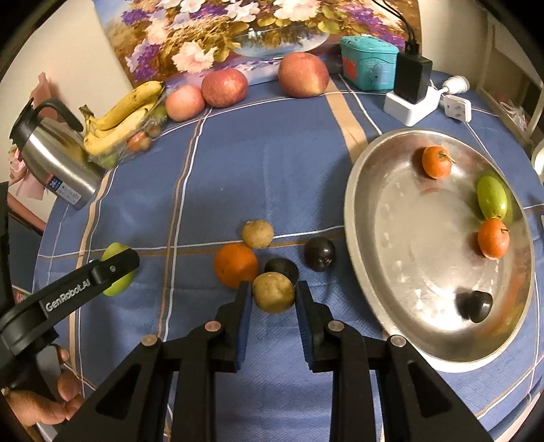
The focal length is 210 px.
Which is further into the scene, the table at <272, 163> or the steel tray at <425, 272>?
That would be the table.
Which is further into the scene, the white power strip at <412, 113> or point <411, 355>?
That would be the white power strip at <412, 113>.
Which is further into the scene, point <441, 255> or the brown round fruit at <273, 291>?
That would be point <441, 255>.
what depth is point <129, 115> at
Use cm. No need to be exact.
28 cm.
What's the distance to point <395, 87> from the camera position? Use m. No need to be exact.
About 0.19 m.
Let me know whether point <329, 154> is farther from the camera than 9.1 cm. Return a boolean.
True
